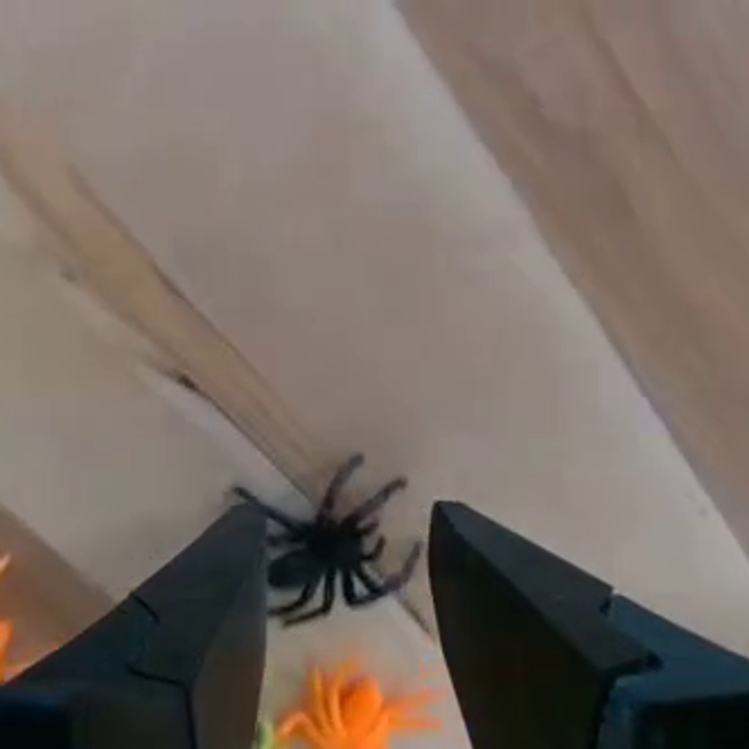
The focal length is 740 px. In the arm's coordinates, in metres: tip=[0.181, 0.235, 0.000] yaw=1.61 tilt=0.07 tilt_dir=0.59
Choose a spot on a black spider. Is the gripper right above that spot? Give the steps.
Black spider: at (323, 542)
Where the gripper would land: (354, 499)
Gap right in the image ≈ -0.004 m
Gap up in the image ≈ -0.007 m
Image right, in the arm's axes = (cos(yaw), sin(yaw)) = (cos(1.61), sin(1.61)) = (-0.039, 0.999)
Image up, in the arm's axes = (-sin(yaw), cos(yaw)) = (-0.999, -0.039)
Move = gap right × image right + gap up × image up = -0.004 × (-0.039, 0.999) + (-0.007) × (-0.999, -0.039) = (0.007, -0.004) m
Target = tip + move = (0.181, 0.235) + (0.007, -0.004) = (0.188, 0.231) m
Distance to move = √(0.007² + (-0.004)²) = 0.008 m
Lined up (within 0.02 m)? 0.008 < 0.02, so yes
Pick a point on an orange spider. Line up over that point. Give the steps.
Orange spider: at (348, 723)
Where the gripper would land: (354, 499)
Gap right in the image ≈ 0.001 m
Gap up in the image ≈ -0.046 m
Image right, in the arm's axes = (cos(yaw), sin(yaw)) = (cos(1.61), sin(1.61)) = (-0.039, 0.999)
Image up, in the arm's axes = (-sin(yaw), cos(yaw)) = (-0.999, -0.039)
Move = gap right × image right + gap up × image up = 0.001 × (-0.039, 0.999) + (-0.046) × (-0.999, -0.039) = (0.046, 0.003) m
Target = tip + move = (0.181, 0.235) + (0.046, 0.003) = (0.227, 0.238) m
Distance to move = √(0.046² + 0.003²) = 0.046 m
Lined up before moving (within 0.02 m)? 0.046 ≥ 0.02, so no
